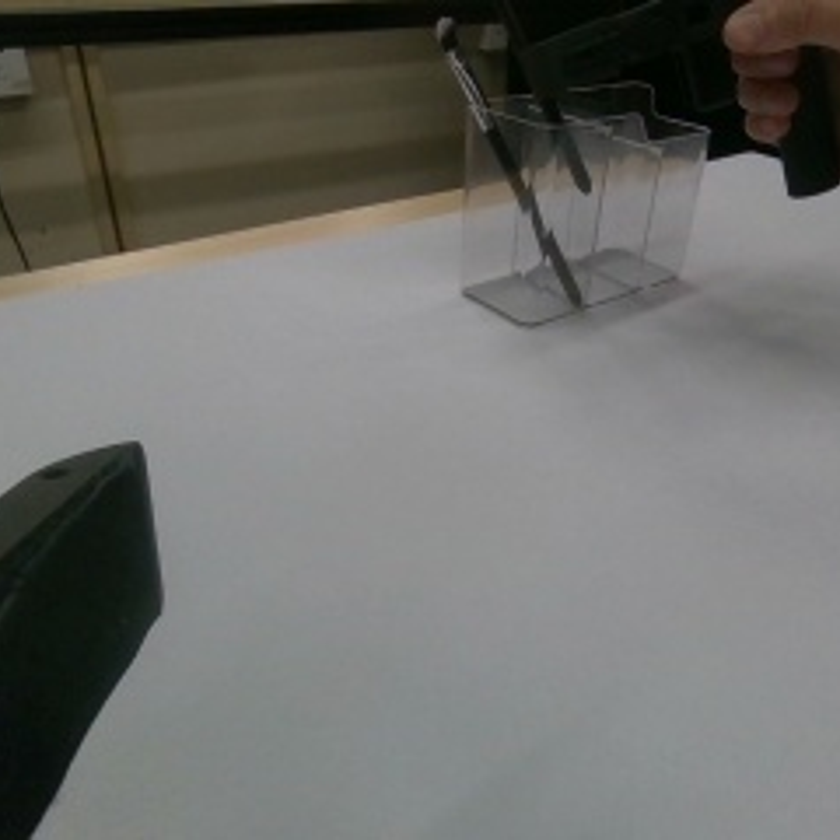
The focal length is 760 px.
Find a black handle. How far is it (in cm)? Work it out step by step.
Pixel: (810, 148)
Opposite edges: (797, 73), (817, 194)
Apparent size = √((817 − 797)² + (194 − 73)²) = 123 px
Real size ≈ 5.3 cm
Depth = focal length × real size ÷ apparent size = 760 × 5.3 ÷ 123 = 32.7 cm
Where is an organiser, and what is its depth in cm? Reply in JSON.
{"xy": [614, 222], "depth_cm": 38.8}
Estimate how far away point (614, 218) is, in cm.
38.6
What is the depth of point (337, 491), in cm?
27.5
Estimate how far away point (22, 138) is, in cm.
129.5
